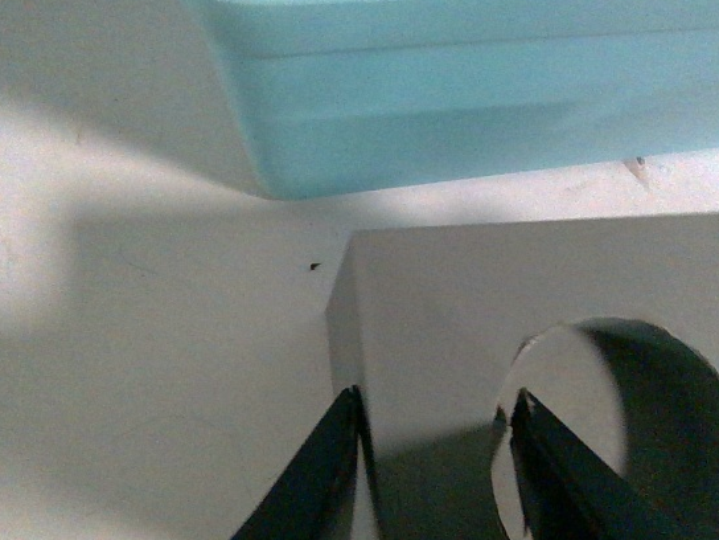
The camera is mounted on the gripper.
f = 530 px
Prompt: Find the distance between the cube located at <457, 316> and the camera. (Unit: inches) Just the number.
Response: 3.6

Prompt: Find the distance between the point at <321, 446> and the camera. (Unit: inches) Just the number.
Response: 3.2

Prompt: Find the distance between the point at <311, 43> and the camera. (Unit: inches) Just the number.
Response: 3.5

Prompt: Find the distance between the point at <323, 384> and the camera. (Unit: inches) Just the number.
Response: 6.5

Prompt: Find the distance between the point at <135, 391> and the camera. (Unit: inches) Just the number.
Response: 6.2

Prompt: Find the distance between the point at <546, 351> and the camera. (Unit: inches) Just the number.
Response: 4.1

